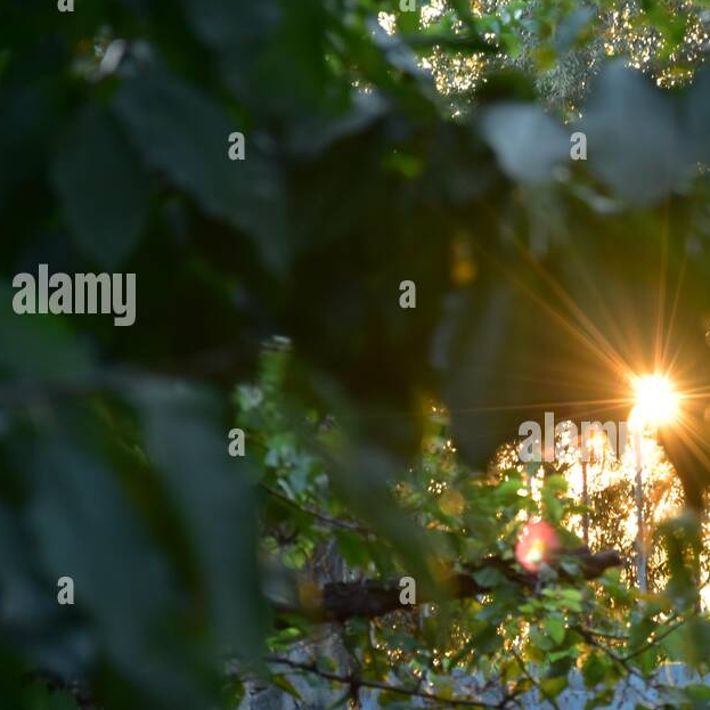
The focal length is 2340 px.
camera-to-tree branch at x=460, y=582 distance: 3.83 m
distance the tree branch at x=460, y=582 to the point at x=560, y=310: 1.87 m
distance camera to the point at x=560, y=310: 2.00 m
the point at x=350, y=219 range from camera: 2.00 m
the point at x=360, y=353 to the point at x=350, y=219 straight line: 0.12 m
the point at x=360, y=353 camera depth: 2.05 m
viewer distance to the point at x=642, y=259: 1.99 m
